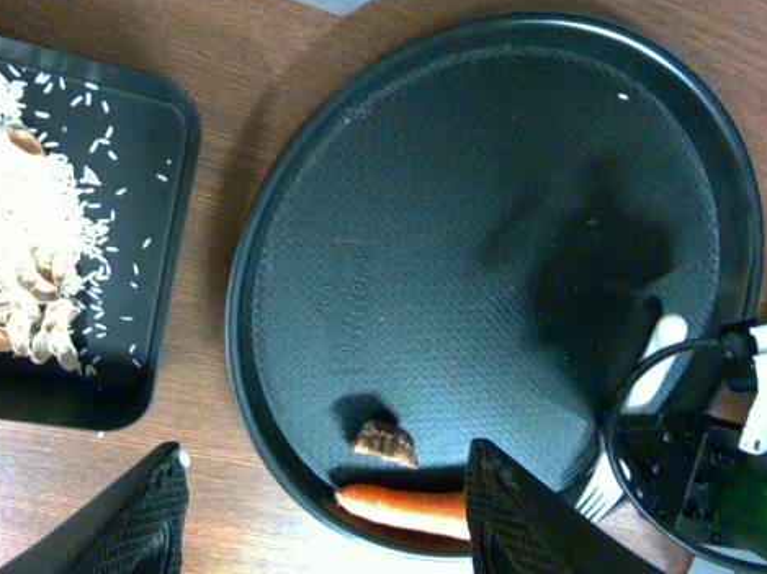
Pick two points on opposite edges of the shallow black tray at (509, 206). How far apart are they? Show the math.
Actual size ≈ 35.2 cm
Opposite edges: (278, 478), (678, 64)
Apparent size = √((678 - 278)² + (478 - 64)²) = 576 px
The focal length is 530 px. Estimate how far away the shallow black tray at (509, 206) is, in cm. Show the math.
Distance from the camera = focal length · actual size / apparent size = 530 · 35.2 / 576 = 32.4 cm
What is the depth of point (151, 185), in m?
0.293
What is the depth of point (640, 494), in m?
0.316
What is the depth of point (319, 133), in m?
0.298
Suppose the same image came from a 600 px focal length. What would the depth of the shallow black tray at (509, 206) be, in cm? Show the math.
Distance from the camera = focal length · actual size / apparent size = 600 · 35.2 / 576 = 36.7 cm
